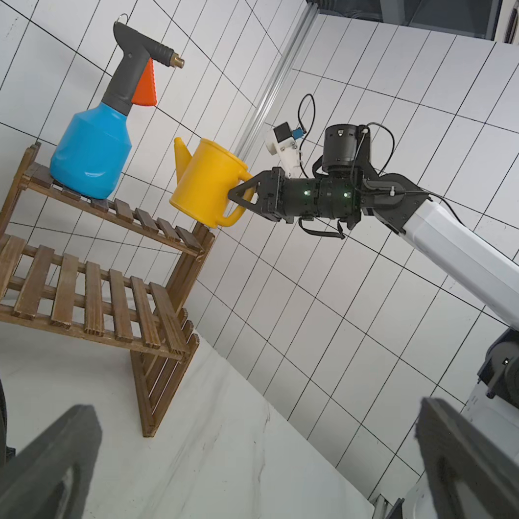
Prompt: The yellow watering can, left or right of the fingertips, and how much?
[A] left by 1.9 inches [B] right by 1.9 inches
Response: [A] left by 1.9 inches

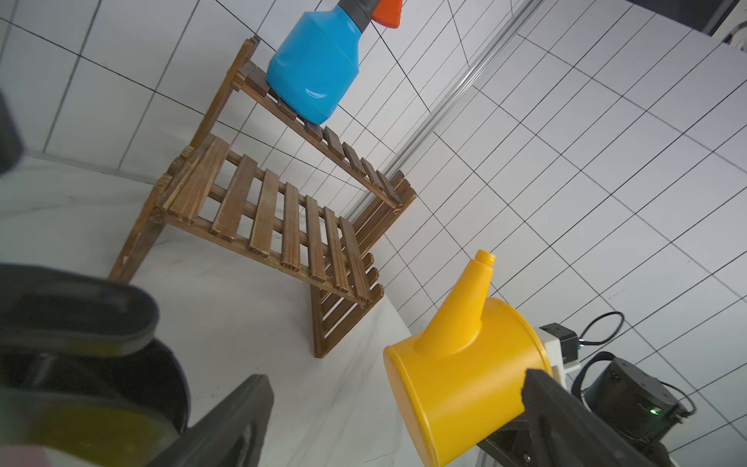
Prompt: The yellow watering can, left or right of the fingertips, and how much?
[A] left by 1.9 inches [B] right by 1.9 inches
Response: [B] right by 1.9 inches

